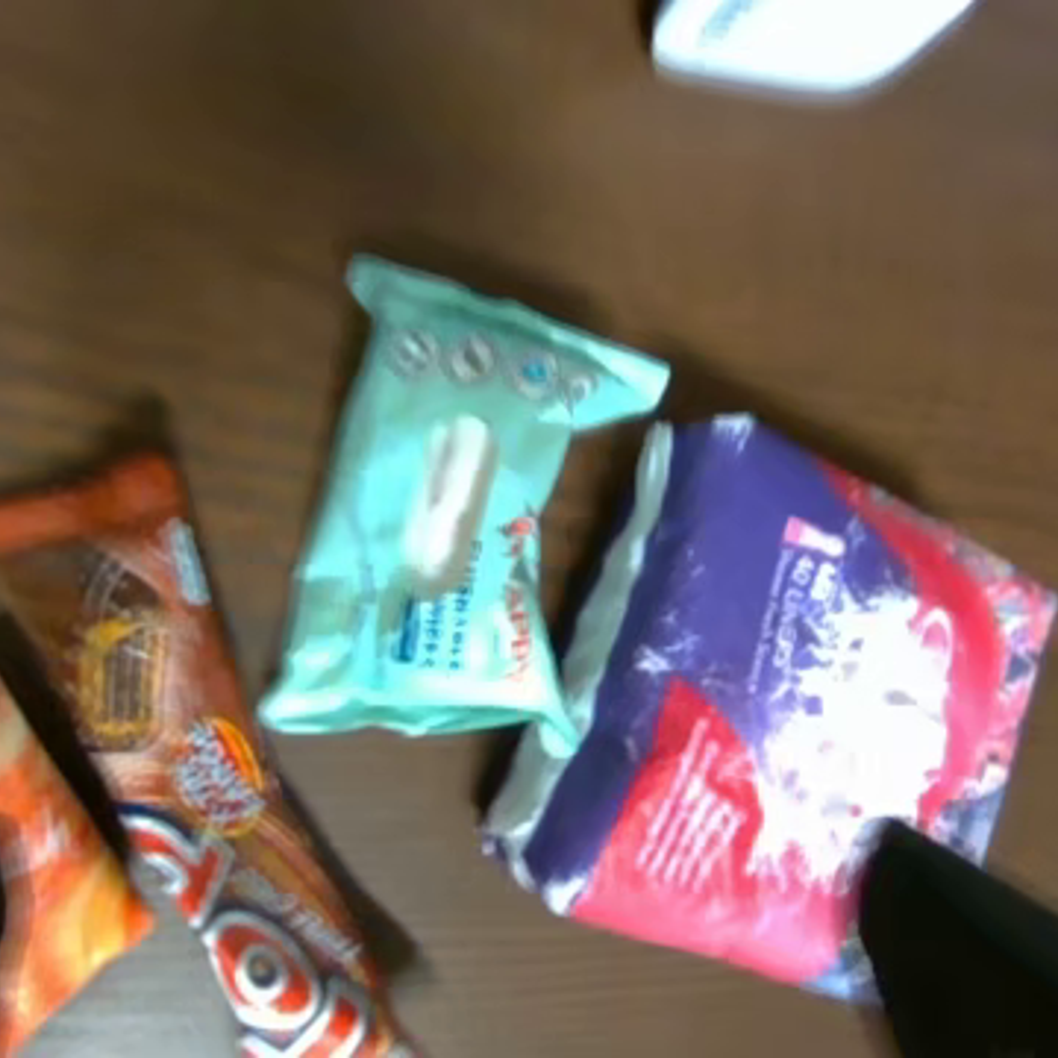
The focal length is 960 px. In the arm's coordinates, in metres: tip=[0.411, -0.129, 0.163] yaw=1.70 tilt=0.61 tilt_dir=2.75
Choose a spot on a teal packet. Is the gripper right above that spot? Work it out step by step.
Teal packet: pixel (418, 656)
Where the gripper would land: (227, 703)
Error right in the picture ≈ 0.041 m
Error up in the picture ≈ 0.013 m
Picture right, in the arm's axes = (cos(yaw), sin(yaw)) = (cos(1.70), sin(1.70)) = (-0.129, 0.992)
Picture up, in the arm's axes = (-sin(yaw), cos(yaw)) = (-0.992, -0.129)
Move = error right × picture right + error up × picture up = 0.041 × (-0.129, 0.992) + 0.013 × (-0.992, -0.129) = (-0.018, 0.039) m
New position = tip + move = (0.411, -0.129) + (-0.018, 0.039) = (0.393, -0.090) m
Length of the move = √((-0.018)² + 0.039²) = 0.043 m
Lined up (within 0.02 m)? 0.043 ≥ 0.02, so no
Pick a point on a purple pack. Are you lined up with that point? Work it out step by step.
Purple pack: pixel (797, 665)
Where the gripper would land: (227, 703)
Error right in the picture ≈ 0.131 m
Error up in the picture ≈ 0.011 m
Picture right, in the arm's axes = (cos(yaw), sin(yaw)) = (cos(1.70), sin(1.70)) = (-0.129, 0.992)
Picture up, in the arm's axes = (-sin(yaw), cos(yaw)) = (-0.992, -0.129)
Move = error right × picture right + error up × picture up = 0.131 × (-0.129, 0.992) + 0.011 × (-0.992, -0.129) = (-0.028, 0.129) m
New position = tip + move = (0.411, -0.129) + (-0.028, 0.129) = (0.383, 0.000) m
Length of the move = √((-0.028)² + 0.129²) = 0.132 m
Lined up (within 0.02 m)? 0.132 ≥ 0.02, so no
